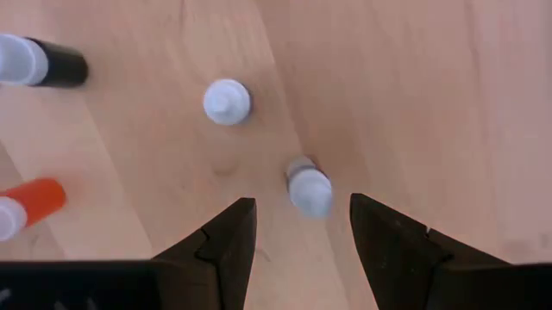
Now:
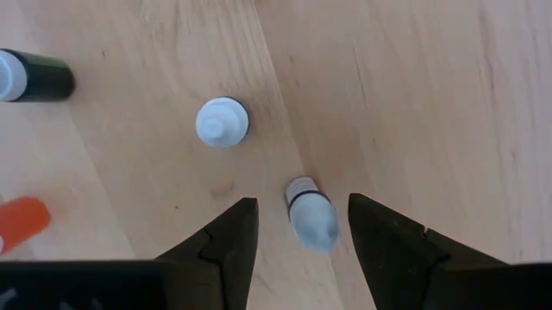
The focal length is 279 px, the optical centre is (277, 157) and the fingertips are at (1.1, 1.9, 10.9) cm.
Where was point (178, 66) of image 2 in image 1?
[184, 52]
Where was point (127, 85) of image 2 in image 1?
[137, 72]
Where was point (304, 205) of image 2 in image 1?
[302, 178]
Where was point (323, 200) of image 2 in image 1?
[321, 175]
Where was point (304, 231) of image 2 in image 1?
[302, 200]
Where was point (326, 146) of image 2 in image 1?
[323, 129]
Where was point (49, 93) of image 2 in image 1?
[66, 79]
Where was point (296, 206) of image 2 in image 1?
[295, 180]
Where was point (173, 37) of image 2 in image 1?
[180, 27]
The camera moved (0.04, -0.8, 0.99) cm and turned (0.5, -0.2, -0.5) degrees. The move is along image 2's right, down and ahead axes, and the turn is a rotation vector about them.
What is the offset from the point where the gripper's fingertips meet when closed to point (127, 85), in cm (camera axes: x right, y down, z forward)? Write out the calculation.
Match in image 1: (137, 72)
Lens distortion: small
With the camera's turn undone = (137, 72) rotated by (-0.5, 0.2, 0.5) degrees = (139, 74)
Disparity in x = 139 - 127 = 12 px
Pixels from centre = 139 - 277 = -138 px
Depth = (focal length * move right - pixels from centre * move ahead) / disparity = (279 * 0.04 - (-138) * 0.99) / 12 = (11.16 - (-136.62)) / 12 = 147.78 / 12 = 12.3 cm
Right of the camera = (x - centre x) * depth / focal length = (127 - 277) * 12.3 / 279 = -6.6 cm
Down from the camera = (y - centre y) * depth / focal length = (85 - 157) * 12.3 / 279 = -3.2 cm
Offset = (right, down, depth) - fingertips = (-6.6, -3.2, 12.3) - (1.1, 1.9, 10.9) = (-7.7, -5.1, 1.4) cm
Between the fingers? no
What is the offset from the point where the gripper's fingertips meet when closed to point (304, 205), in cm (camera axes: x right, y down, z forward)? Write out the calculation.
Match in image 1: (302, 178)
Lens distortion: small
With the camera's turn undone = (302, 178) rotated by (-0.5, 0.2, 0.5) degrees = (303, 181)
Disparity in y = 181 - 205 = -24 px
Pixels from centre = 181 - 157 = 24 px
Depth = (focal length * move down - pixels from centre * move ahead) / disparity = (279 * (-0.8) - 24 * 0.99) / (-24) = (-223.2 - 23.76) / (-24) = -246.96 / (-24) = 10.3 cm
Right of the camera = (x - centre x) * depth / focal length = (304 - 277) * 10.3 / 279 = 1.0 cm
Down from the camera = (y - centre y) * depth / focal length = (205 - 157) * 10.3 / 279 = 1.8 cm
Offset = (right, down, depth) - fingertips = (1.0, 1.8, 10.3) - (1.1, 1.9, 10.9) = (-0.1, -0.1, -0.6) cm
Between the fingers? yes
